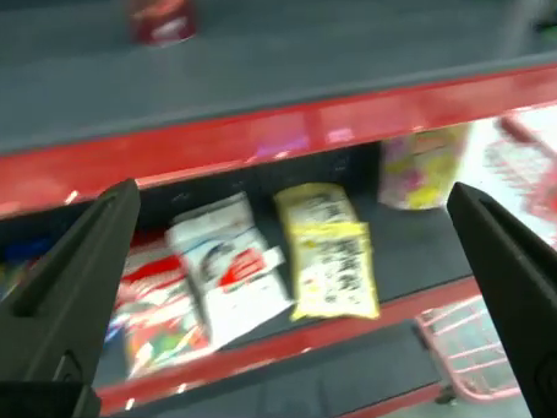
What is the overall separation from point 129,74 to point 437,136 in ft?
1.896

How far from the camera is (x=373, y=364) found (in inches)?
39.41

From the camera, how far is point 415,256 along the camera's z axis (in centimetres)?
73.8

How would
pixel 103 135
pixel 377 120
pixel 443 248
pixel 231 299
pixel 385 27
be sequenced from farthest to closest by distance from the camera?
pixel 443 248
pixel 231 299
pixel 385 27
pixel 377 120
pixel 103 135

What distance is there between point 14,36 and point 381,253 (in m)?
0.629

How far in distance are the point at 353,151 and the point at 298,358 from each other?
53.1cm

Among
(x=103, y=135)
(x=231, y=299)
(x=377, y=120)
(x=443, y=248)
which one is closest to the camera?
(x=103, y=135)

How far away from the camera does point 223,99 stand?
31.9 centimetres

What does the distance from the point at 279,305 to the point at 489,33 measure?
45.7cm

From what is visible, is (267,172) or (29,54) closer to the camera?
(29,54)

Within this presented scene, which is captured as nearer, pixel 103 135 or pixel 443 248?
pixel 103 135

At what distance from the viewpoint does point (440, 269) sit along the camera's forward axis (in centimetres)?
72.1

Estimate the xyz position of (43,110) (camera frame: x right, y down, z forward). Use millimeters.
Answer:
(-188, -78, 314)

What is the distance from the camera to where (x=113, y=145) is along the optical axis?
0.292m

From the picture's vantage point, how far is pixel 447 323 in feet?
3.705

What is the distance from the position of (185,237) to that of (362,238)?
316mm

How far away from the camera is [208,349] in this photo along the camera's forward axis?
0.601 m

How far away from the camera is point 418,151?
752mm

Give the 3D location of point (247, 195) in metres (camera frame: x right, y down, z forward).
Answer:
(-0.061, -0.026, 0.802)

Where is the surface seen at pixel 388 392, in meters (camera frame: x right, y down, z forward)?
(0.264, 0.441, 0.962)

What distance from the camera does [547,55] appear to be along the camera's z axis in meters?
0.379

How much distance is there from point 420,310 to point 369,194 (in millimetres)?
252
